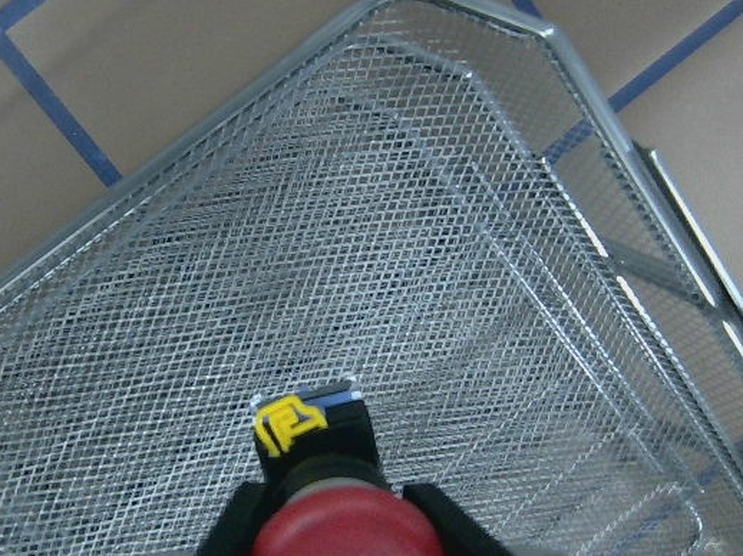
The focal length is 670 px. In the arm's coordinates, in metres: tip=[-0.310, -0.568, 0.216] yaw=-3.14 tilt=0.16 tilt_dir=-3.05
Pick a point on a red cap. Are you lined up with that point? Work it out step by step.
Red cap: pixel (346, 553)
Going straight down, the gripper lands at: (336, 515)
Error right in the picture: about -0.005 m
Error up in the picture: about 0.007 m (measured in the arm's xy plane; from this camera angle, the point appears below the landing spot)
Picture right, in the arm's axes = (cos(yaw), sin(yaw)) = (cos(-3.14), sin(-3.14)) = (-1.000, -0.002)
Picture up, in the arm's axes = (-sin(yaw), cos(yaw)) = (0.002, -1.000)
Move = error right * picture right + error up * picture up = -0.005 * (-1.000, -0.002) + 0.007 * (0.002, -1.000) = (0.005, -0.007) m
Goal = tip + move = (-0.310, -0.568) + (0.005, -0.007) = (-0.305, -0.575) m
Distance to move = sqrt(0.005^2 + (-0.007)^2) = 0.009 m
Lined up (within 0.02 m)? 0.009 < 0.02, so yes
